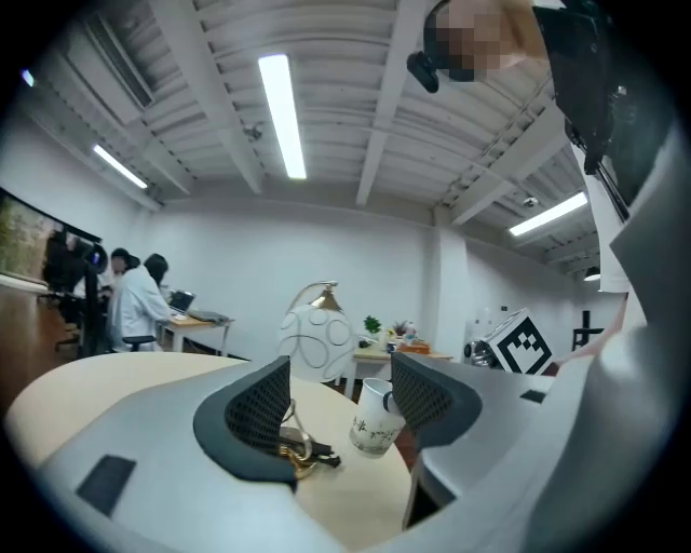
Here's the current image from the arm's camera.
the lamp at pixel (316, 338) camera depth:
0.217 meters.
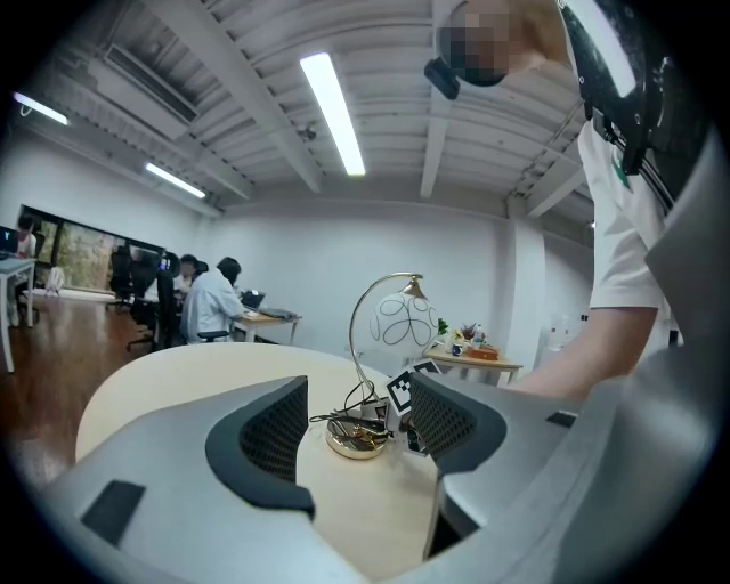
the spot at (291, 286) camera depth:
2.705 meters.
